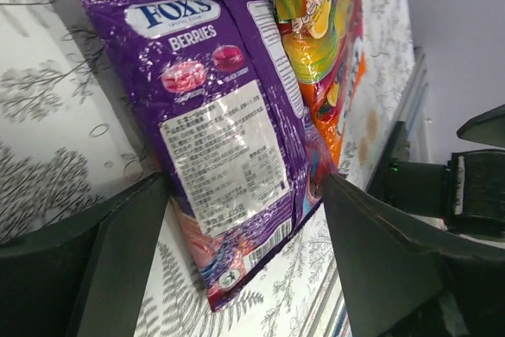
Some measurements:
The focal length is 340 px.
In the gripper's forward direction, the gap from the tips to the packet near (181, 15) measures 3.9 cm.
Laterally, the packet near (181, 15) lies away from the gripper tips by 2.3 cm to the left.
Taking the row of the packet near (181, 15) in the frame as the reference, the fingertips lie below it.
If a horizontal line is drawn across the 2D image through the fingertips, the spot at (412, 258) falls below it.
